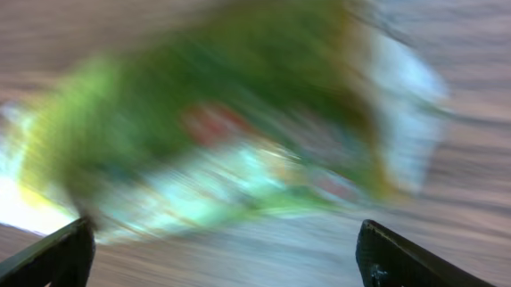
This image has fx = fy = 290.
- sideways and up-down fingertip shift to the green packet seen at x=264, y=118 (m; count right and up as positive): [0.01, 0.03]
